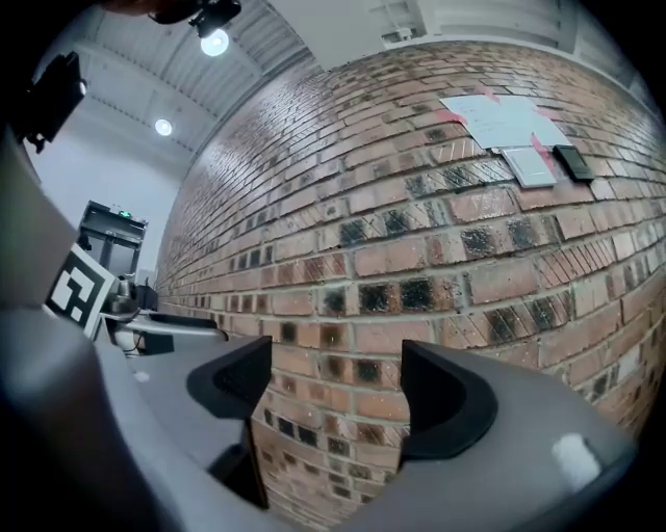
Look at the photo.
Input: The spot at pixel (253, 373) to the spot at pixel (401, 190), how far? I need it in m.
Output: 0.307 m
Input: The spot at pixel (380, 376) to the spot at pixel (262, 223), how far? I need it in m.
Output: 0.452 m
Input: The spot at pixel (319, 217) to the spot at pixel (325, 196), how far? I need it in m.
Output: 0.052 m
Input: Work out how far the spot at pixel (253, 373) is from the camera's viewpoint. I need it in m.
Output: 0.062 m
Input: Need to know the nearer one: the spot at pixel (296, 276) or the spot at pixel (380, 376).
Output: the spot at pixel (380, 376)
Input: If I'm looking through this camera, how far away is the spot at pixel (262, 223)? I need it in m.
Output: 0.419 m
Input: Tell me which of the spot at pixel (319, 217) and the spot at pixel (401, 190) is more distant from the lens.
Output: the spot at pixel (319, 217)
